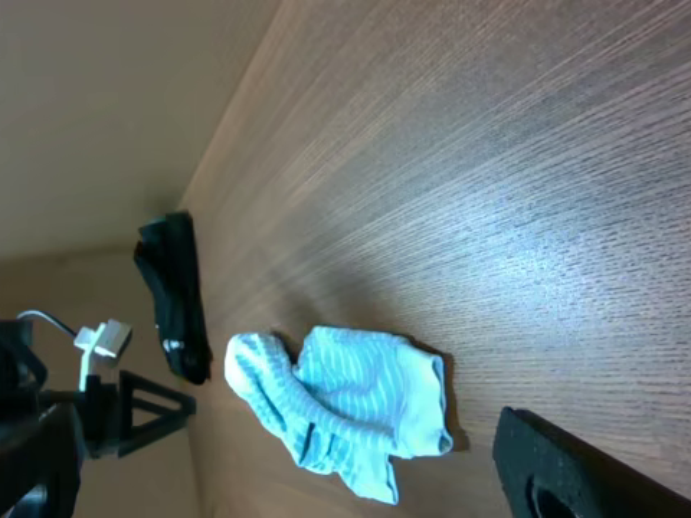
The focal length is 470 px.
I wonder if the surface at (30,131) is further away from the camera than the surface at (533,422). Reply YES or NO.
YES
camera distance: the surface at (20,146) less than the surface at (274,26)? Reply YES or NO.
NO
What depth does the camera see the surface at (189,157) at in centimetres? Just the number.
67.9
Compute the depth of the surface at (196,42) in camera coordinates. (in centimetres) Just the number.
44.4
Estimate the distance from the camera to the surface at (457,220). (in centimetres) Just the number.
27.2
